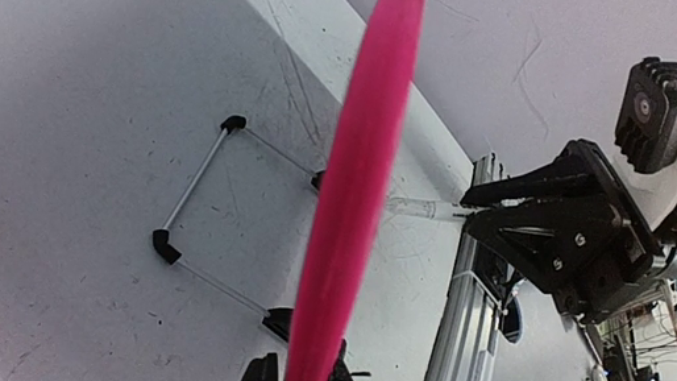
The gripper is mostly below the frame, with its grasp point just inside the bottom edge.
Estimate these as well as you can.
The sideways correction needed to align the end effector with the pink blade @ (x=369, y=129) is 0.6 cm to the right.
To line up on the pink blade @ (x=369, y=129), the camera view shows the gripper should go up.
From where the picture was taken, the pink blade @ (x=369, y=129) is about 4.0 cm away.
